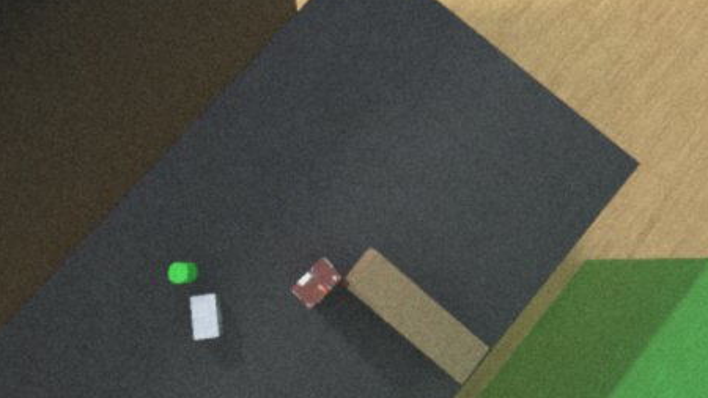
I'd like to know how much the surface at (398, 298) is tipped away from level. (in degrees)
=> 13 deg
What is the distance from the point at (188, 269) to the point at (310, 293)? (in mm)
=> 188 millimeters
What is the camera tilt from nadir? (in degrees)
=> 7 deg
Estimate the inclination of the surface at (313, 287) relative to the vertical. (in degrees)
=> 90 deg
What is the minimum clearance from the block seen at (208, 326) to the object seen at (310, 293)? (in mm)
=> 117 millimeters
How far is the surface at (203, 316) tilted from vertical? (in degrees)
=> 90 deg
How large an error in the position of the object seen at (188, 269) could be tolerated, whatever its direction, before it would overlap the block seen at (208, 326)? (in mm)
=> 23 millimeters
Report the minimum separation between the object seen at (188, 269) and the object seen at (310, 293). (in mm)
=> 152 millimeters
